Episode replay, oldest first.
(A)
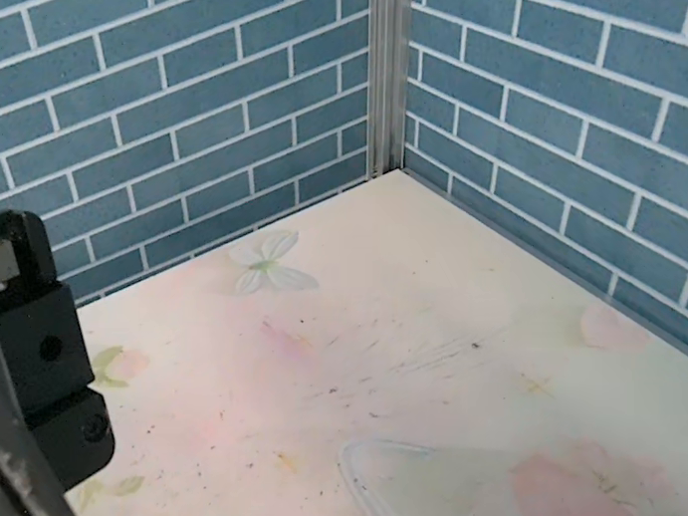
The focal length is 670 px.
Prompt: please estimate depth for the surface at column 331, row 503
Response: 21.1 inches

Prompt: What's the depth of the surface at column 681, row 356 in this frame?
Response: 26.2 inches

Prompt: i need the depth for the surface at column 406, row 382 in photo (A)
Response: 25.0 inches

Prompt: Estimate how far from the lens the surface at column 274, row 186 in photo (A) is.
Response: 34.4 inches

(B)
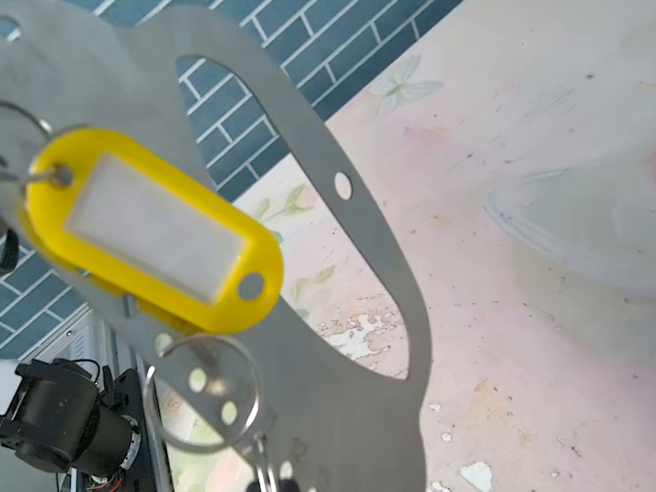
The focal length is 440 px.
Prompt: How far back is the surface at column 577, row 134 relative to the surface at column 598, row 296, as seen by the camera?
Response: 3.8 inches

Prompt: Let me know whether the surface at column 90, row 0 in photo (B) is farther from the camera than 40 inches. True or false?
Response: false

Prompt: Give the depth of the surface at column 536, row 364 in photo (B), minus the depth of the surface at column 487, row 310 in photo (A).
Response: -13.8 inches

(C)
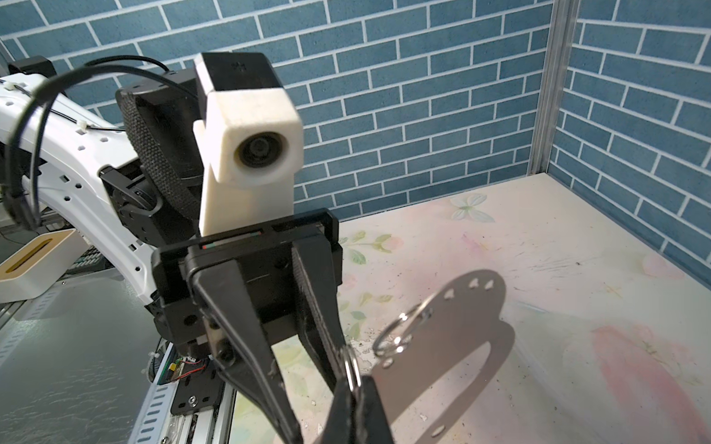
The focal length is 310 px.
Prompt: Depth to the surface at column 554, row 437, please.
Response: 13.8 inches

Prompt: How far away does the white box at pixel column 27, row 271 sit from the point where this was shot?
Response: 27.1 inches

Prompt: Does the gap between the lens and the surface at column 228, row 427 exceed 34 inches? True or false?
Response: false

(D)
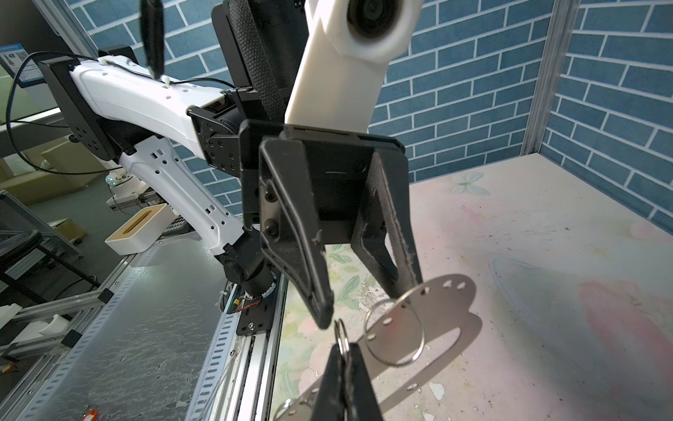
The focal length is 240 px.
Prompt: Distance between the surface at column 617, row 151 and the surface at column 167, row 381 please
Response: 38.7 inches

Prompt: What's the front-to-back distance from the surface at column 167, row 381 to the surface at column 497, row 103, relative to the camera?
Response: 8.1 inches

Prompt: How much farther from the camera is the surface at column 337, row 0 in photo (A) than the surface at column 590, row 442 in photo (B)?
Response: 19.2 inches

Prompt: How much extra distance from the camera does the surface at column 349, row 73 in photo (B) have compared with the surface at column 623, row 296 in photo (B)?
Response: 14.6 inches

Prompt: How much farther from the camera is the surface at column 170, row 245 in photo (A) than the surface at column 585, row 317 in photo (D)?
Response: 18.3 inches

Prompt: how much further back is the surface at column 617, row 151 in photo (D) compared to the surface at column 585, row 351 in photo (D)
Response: 6.7 inches

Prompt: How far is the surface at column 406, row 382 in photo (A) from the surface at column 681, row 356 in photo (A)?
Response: 8.5 inches

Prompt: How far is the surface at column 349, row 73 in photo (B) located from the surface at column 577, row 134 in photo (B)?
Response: 14.7 inches

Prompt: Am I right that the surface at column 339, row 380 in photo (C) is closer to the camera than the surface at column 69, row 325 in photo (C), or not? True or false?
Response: true

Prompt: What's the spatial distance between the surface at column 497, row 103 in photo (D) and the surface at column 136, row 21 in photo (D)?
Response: 34.0 inches

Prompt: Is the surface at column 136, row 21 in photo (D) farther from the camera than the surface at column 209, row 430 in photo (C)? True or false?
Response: true

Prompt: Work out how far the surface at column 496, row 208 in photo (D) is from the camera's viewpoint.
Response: 21.5 inches

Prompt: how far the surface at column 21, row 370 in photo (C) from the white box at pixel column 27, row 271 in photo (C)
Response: 9.6 inches

